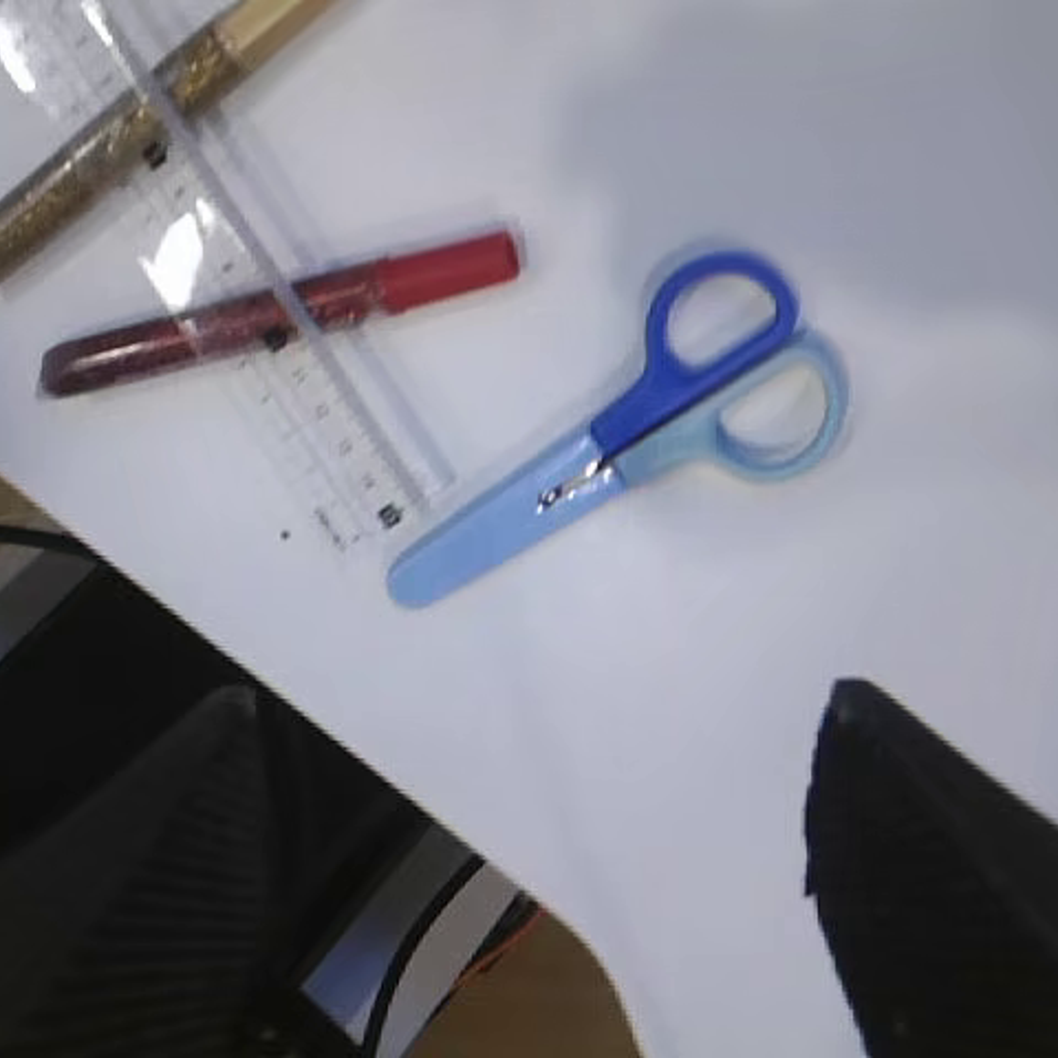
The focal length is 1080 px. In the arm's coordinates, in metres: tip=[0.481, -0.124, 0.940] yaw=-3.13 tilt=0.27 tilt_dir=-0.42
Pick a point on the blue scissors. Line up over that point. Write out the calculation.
Blue scissors: at (662, 424)
Going straight down, the gripper lands at: (667, 416)
Error right in the image ≈ -0.001 m
Error up in the image ≈ -0.002 m
Image right, in the arm's axes = (cos(yaw), sin(yaw)) = (cos(-3.13), sin(-3.13)) = (-1.000, -0.012)
Image up, in the arm's axes = (-sin(yaw), cos(yaw)) = (0.012, -1.000)
Move = error right × image right + error up × image up = -0.001 × (-1.000, -0.012) + (-0.002) × (0.012, -1.000) = (0.001, 0.002) m
New position = tip + move = (0.481, -0.124) + (0.001, 0.002) = (0.482, -0.122) m
Distance to move = √(0.001² + 0.002²) = 0.002 m
Lined up to begin with (within 0.02 m)? 0.002 < 0.02, so yes
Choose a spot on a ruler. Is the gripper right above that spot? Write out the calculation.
Ruler: at (353, 452)
Going straight down, the gripper lands at: (667, 416)
Error right in the image ≈ -0.080 m
Error up in the image ≈ -0.015 m
Image right, in the arm's axes = (cos(yaw), sin(yaw)) = (cos(-3.13), sin(-3.13)) = (-1.000, -0.012)
Image up, in the arm's axes = (-sin(yaw), cos(yaw)) = (0.012, -1.000)
Move = error right × image right + error up × image up = -0.080 × (-1.000, -0.012) + (-0.015) × (0.012, -1.000) = (0.080, 0.016) m
New position = tip + move = (0.481, -0.124) + (0.080, 0.016) = (0.561, -0.108) m
Distance to move = √(0.080² + 0.016²) = 0.082 m
Lined up (within 0.02 m)? 0.082 ≥ 0.02, so no
